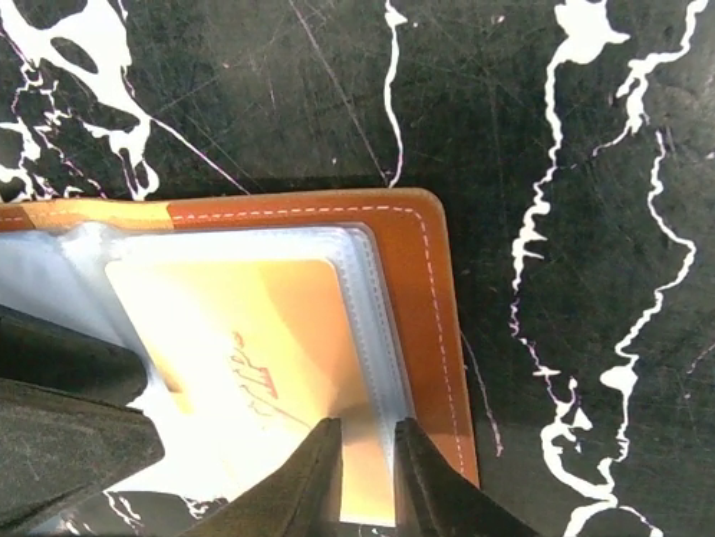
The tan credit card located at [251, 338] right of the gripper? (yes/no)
no
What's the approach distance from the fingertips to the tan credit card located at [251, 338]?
0.014 m
